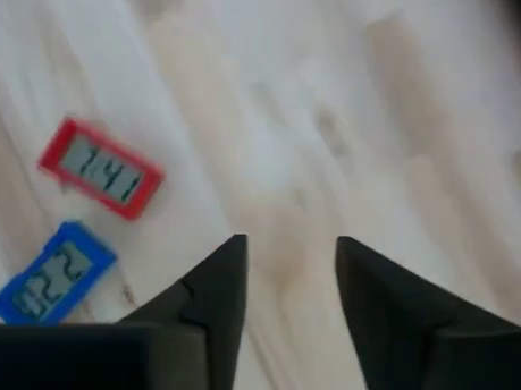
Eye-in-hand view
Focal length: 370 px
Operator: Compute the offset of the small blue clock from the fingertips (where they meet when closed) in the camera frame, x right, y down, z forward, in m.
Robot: (-0.131, 0.042, 0.087)
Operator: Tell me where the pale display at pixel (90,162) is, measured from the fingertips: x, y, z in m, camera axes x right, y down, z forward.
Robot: (-0.104, -0.033, 0.095)
